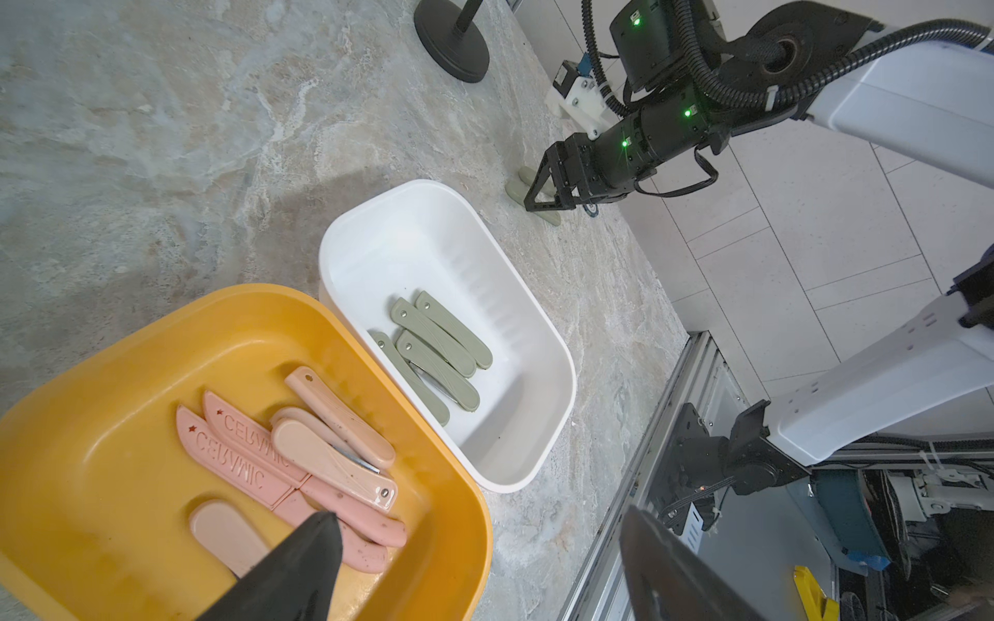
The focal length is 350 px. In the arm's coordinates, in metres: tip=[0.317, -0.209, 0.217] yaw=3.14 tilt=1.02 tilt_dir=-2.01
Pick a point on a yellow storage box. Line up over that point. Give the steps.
Yellow storage box: pixel (258, 290)
Going straight down, the gripper lands at: (330, 497)
Gap right in the image ≈ -0.068 m
Gap up in the image ≈ 0.105 m
Image right, in the arm's axes = (cos(yaw), sin(yaw)) = (cos(3.14), sin(3.14)) = (-1.000, 0.002)
Image up, in the arm's axes = (-sin(yaw), cos(yaw)) = (-0.002, -1.000)
Move = gap right × image right + gap up × image up = -0.068 × (-1.000, 0.002) + 0.105 × (-0.002, -1.000) = (0.068, -0.105) m
Goal = tip + move = (0.317, -0.209) + (0.068, -0.105) = (0.385, -0.314) m
Distance to move = √(0.068² + (-0.105)²) = 0.125 m
Lined up before moving (within 0.02 m)? 0.125 ≥ 0.02, so no
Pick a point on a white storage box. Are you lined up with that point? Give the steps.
White storage box: pixel (566, 366)
Going straight down, the gripper lands at: (330, 497)
Gap right in the image ≈ 0.193 m
Gap up in the image ≈ 0.106 m
Image right, in the arm's axes = (cos(yaw), sin(yaw)) = (cos(3.14), sin(3.14)) = (-1.000, 0.002)
Image up, in the arm's axes = (-sin(yaw), cos(yaw)) = (-0.002, -1.000)
Move = gap right × image right + gap up × image up = 0.193 × (-1.000, 0.002) + 0.106 × (-0.002, -1.000) = (-0.193, -0.106) m
Goal = tip + move = (0.317, -0.209) + (-0.193, -0.106) = (0.124, -0.315) m
Distance to move = √((-0.193)² + (-0.106)²) = 0.220 m
Lined up (within 0.02 m)? 0.220 ≥ 0.02, so no
